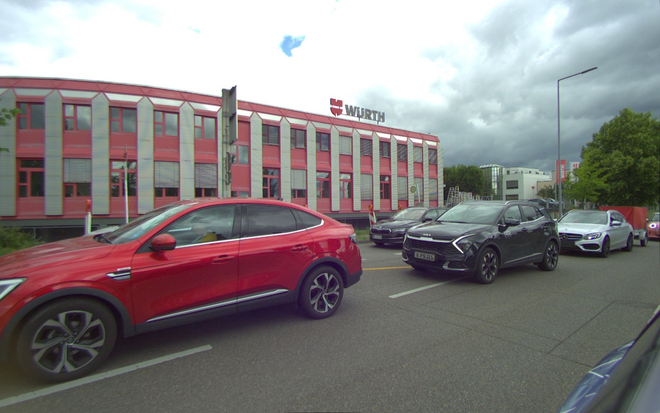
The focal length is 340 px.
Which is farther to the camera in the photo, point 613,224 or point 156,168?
point 156,168

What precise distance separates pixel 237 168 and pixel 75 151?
839 centimetres

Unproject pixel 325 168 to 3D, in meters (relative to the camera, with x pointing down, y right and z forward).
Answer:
(-2.41, 0.00, 25.40)

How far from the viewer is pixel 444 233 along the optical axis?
6.76 metres

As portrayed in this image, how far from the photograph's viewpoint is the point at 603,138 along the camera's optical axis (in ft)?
115

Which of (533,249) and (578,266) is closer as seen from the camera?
(533,249)

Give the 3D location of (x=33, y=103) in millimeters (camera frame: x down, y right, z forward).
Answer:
(-4947, -15221, 17791)

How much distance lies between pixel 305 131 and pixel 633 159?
101 feet

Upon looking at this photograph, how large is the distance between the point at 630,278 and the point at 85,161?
73.2 ft

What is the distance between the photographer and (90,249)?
10.2 ft

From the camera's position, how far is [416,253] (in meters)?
7.11

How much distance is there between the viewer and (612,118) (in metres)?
34.7

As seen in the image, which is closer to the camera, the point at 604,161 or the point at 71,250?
the point at 71,250

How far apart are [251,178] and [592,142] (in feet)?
121

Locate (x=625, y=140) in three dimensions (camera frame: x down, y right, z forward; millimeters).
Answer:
(-6320, 31595, 35924)

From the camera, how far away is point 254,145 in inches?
873

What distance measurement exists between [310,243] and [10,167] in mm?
20705

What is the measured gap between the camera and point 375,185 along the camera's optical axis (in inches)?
1112

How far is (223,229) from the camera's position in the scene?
13.4 feet

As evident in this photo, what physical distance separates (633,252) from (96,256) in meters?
15.0

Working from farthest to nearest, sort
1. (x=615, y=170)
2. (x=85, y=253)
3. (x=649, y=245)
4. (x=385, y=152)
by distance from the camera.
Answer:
(x=615, y=170) > (x=385, y=152) > (x=649, y=245) > (x=85, y=253)

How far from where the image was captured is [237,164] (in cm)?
2163

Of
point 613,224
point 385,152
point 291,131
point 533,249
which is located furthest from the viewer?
point 385,152
